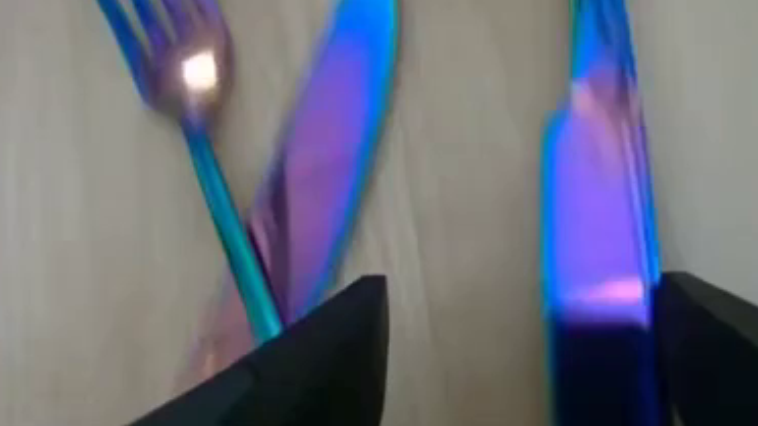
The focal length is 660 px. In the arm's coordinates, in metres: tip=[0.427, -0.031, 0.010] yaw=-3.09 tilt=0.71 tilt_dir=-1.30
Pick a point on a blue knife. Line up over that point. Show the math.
Blue knife: pixel (598, 184)
Spot straight below the gripper: (533, 312)
Gap right in the image ≈ 0.013 m
Gap up in the image ≈ 0.023 m
Image right, in the arm's axes = (cos(yaw), sin(yaw)) = (cos(-3.09), sin(-3.09)) = (-0.999, -0.052)
Image up, in the arm's axes = (-sin(yaw), cos(yaw)) = (0.052, -0.999)
Move = gap right × image right + gap up × image up = 0.013 × (-0.999, -0.052) + 0.023 × (0.052, -0.999) = (-0.012, -0.024) m
New position = tip + move = (0.427, -0.031) + (-0.012, -0.024) = (0.415, -0.055) m
Distance to move = √((-0.012)² + (-0.024)²) = 0.027 m
Lined up before moving (within 0.02 m)? 0.027 ≥ 0.02, so no
